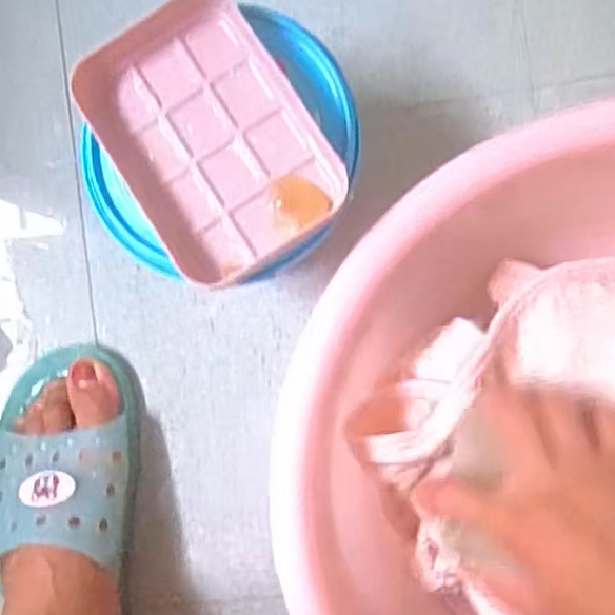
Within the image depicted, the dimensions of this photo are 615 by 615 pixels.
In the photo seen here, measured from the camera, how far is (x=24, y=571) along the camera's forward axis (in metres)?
0.430

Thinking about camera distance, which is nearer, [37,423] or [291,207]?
[291,207]

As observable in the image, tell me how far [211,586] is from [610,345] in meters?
0.285

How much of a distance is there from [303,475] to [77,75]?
0.216m

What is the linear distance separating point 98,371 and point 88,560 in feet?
0.376

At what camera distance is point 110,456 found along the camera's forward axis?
45.9 cm

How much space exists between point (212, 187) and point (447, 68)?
0.675 feet

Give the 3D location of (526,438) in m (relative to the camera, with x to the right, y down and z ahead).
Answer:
(0.104, 0.063, 0.367)

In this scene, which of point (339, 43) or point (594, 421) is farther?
point (339, 43)

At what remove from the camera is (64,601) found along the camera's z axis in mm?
413

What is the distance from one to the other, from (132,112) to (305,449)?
18.3 centimetres

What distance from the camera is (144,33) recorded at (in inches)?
14.50

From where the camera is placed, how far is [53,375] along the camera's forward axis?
0.495m

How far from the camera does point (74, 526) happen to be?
0.437 metres

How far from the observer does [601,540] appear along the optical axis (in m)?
0.328

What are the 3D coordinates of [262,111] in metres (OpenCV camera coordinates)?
(-0.021, -0.094, 0.366)

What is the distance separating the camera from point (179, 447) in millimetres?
496

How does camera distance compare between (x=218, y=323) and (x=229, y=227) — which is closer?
(x=229, y=227)

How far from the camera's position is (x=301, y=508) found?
36.7 cm

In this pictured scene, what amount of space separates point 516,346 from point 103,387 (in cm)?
25.1

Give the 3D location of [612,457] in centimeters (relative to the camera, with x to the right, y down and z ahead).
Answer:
(14.2, 7.0, 35.8)
